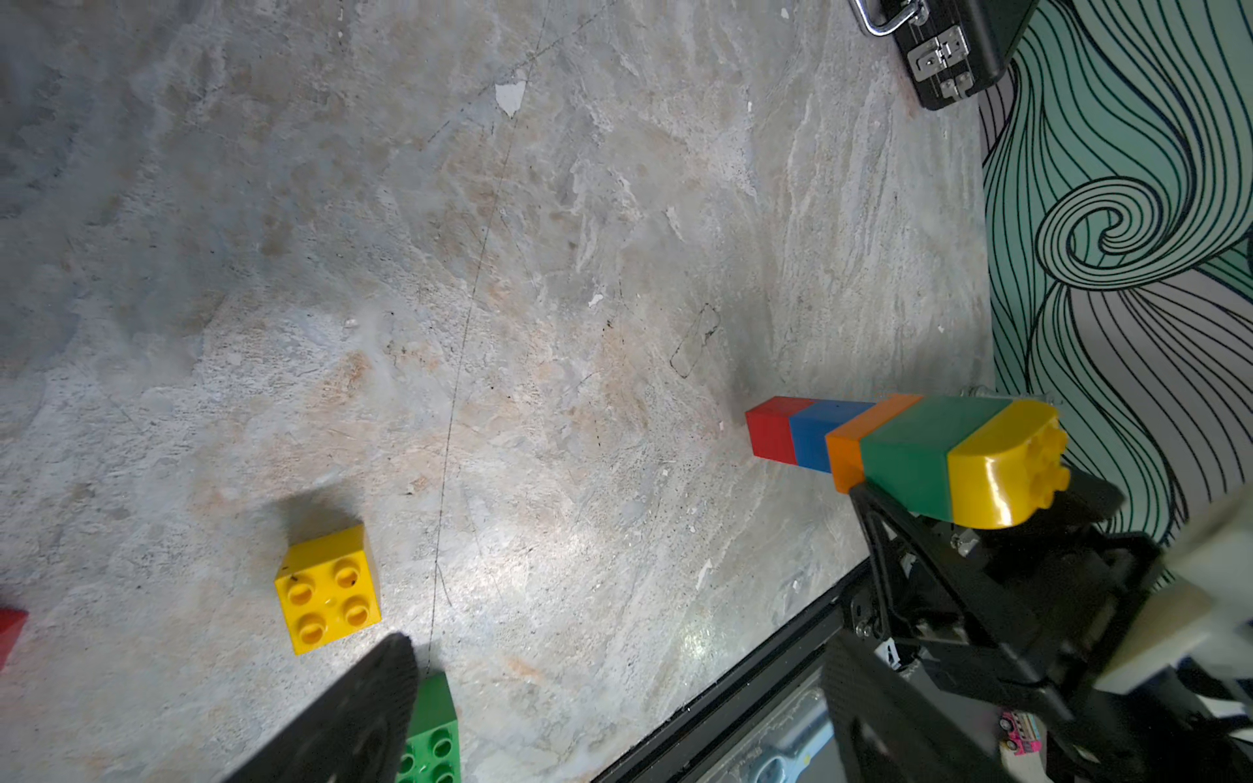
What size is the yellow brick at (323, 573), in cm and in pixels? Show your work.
Real span ≈ 4.2 cm
Endpoints: (313, 540), (343, 636)
Span in pixels = √((343 − 313)² + (636 − 540)²) = 101 px
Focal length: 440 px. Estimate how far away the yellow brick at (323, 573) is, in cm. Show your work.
Distance = focal length × real span ÷ span in pixels = 440 × 4.2 ÷ 101 = 18.3 cm
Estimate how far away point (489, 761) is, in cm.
25.9
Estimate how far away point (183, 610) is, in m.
0.19
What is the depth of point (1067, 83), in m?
0.49
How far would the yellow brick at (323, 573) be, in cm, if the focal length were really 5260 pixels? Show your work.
Distance = focal length × real span ÷ span in pixels = 5260 × 4.2 ÷ 101 = 218.7 cm
